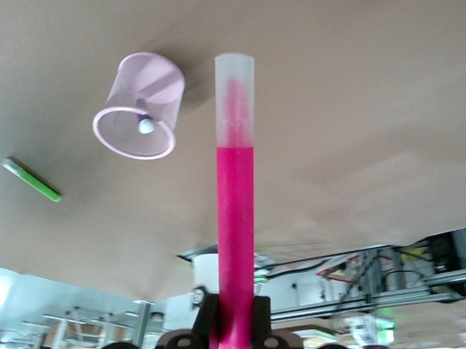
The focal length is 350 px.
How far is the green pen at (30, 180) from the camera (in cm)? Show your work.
Physical span ≈ 12.6 cm
Opposite edges: (4, 161), (59, 200)
Span in pixels = sqrt((59 - 4)^2 + (200 - 161)^2) = 67 px
Distance = focal length * physical span / span in pixels = 350 * 12.6 / 67 = 65.8 cm
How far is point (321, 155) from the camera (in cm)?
56.8
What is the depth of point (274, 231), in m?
0.82
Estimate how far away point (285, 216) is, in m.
0.75
